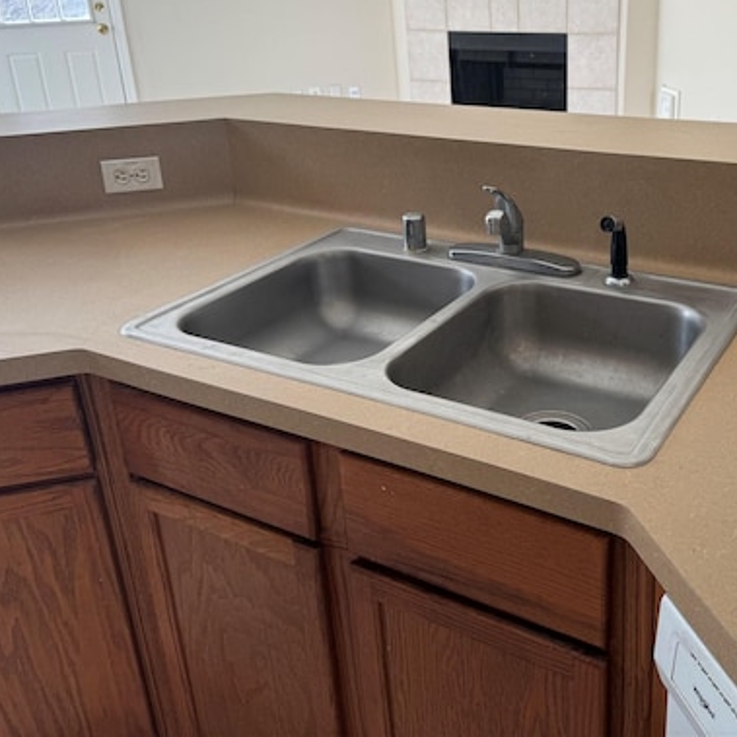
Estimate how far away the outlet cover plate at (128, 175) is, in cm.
165.9
